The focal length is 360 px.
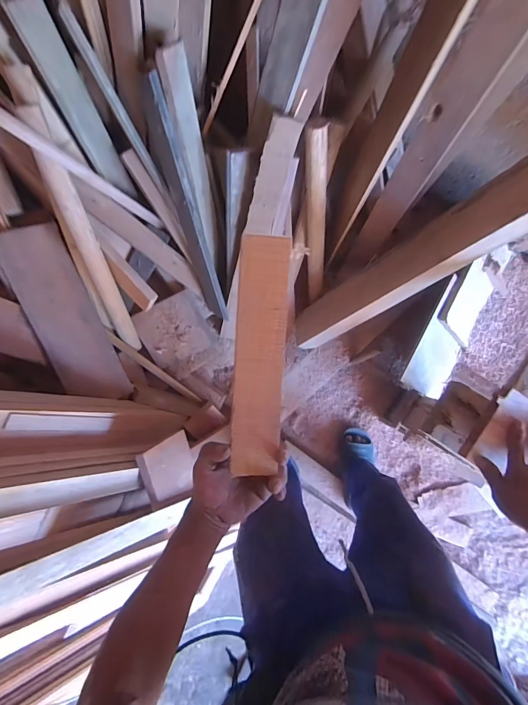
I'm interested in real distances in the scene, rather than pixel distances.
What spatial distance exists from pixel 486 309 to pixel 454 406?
61.1 cm

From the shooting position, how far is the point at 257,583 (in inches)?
22.61

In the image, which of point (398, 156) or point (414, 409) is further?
point (414, 409)

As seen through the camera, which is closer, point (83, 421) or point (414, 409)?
point (83, 421)

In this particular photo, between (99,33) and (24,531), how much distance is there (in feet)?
3.429

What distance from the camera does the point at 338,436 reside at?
1.297m

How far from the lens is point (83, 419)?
0.821 metres

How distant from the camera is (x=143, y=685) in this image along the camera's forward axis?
37.5cm

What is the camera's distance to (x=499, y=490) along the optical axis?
1.863ft

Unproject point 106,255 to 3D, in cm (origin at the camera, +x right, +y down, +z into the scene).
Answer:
(-38.1, -23.5, 87.1)

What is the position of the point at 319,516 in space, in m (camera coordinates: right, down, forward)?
(0.192, 0.569, 1.257)

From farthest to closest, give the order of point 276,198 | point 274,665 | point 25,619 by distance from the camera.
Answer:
point 276,198, point 25,619, point 274,665

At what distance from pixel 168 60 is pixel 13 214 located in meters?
0.500

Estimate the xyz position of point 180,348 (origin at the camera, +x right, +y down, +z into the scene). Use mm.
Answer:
(-251, -11, 1075)

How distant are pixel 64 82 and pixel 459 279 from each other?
3.329ft

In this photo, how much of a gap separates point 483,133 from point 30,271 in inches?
44.28

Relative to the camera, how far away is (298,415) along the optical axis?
128.6 cm

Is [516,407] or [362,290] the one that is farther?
[362,290]

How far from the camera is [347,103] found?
822 mm

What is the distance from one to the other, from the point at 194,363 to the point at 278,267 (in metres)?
0.751

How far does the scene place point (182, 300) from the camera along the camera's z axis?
1.034 metres

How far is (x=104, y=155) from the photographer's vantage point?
2.824 ft

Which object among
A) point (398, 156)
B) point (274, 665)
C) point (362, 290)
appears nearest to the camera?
point (274, 665)
